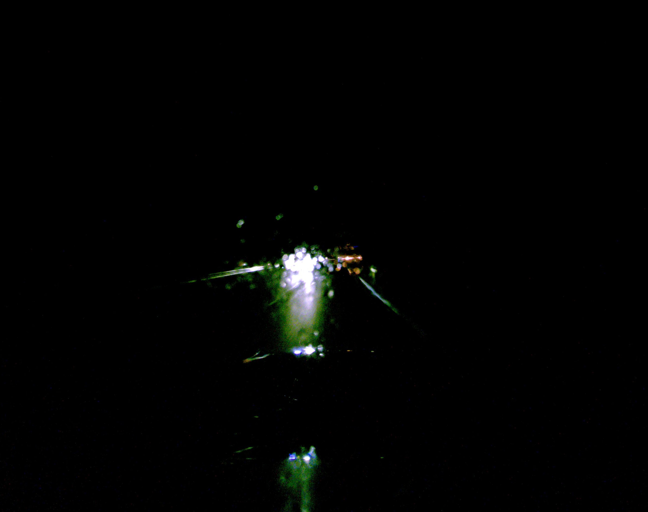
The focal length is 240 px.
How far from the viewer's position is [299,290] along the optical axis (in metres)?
10.8

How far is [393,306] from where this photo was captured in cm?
727

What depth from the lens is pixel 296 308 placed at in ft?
23.6

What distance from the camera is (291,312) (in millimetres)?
6745

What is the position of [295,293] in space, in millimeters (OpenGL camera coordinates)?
(-1349, -1587, -9966)

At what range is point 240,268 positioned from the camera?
55.8 feet

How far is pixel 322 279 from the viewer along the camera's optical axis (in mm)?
16022

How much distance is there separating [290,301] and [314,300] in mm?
860

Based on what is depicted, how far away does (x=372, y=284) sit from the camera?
12.0 meters

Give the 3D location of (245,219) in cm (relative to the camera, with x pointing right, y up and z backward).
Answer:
(-579, 240, -1694)

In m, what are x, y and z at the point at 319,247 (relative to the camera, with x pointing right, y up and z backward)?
(-2.57, 1.92, -71.40)

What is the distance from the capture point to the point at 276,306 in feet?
24.8

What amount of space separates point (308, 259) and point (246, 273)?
1001 centimetres

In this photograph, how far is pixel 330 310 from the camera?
699 centimetres

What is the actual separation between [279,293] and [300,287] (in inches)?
85.6

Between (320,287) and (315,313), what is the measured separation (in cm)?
537
